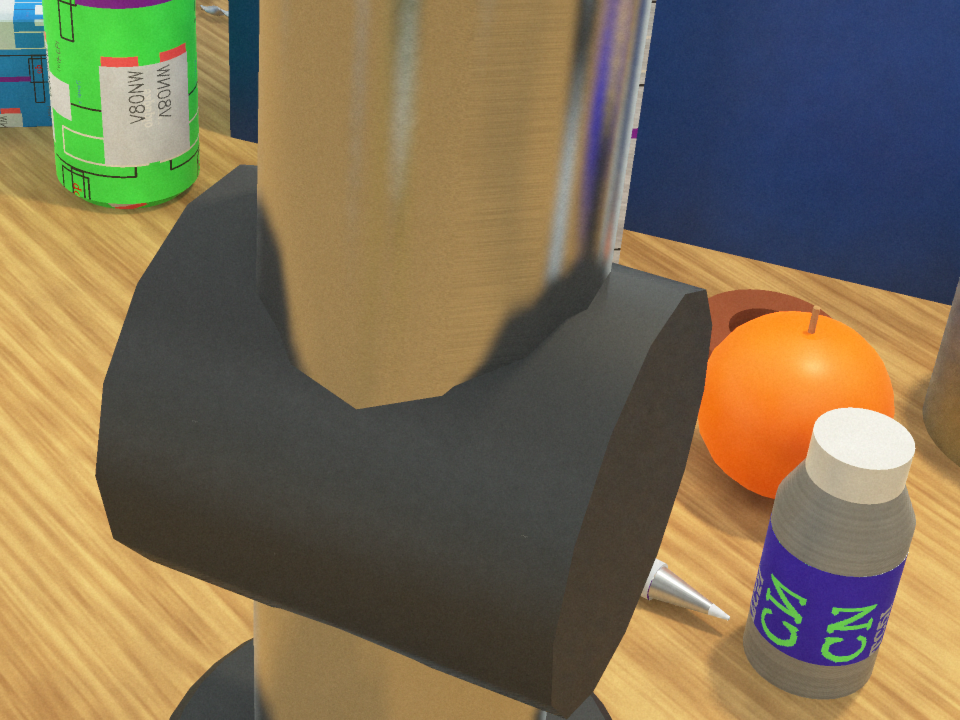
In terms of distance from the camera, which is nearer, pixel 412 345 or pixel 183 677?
pixel 412 345

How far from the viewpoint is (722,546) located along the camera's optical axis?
1.874ft

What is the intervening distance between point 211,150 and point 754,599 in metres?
0.385

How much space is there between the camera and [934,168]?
0.684 metres

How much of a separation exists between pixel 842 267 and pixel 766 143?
0.221 ft

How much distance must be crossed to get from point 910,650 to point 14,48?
19.32 inches

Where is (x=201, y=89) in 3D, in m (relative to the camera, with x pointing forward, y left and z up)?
(0.835, 0.143, 0.139)

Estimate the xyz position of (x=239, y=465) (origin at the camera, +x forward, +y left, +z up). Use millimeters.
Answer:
(334, 49, -22)

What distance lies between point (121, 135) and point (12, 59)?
3.97 inches

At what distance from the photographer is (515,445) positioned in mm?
315

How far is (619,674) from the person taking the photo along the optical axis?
1.695 feet

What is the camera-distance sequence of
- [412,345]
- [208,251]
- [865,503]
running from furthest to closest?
1. [865,503]
2. [208,251]
3. [412,345]

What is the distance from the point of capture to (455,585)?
0.322 meters

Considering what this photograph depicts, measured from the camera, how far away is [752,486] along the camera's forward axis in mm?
577

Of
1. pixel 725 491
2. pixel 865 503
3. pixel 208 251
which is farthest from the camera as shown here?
pixel 725 491

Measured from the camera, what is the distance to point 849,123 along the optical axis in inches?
27.01

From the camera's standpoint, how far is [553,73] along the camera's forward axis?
28.8cm

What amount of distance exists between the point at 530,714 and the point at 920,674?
185mm

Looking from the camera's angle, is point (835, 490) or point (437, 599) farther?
point (835, 490)

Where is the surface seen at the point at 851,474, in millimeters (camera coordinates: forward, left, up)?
(471, -108, -33)

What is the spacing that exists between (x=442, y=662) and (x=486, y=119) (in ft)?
0.389

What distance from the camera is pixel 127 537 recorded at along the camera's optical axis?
36.2cm

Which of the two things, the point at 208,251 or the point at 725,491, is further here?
the point at 725,491
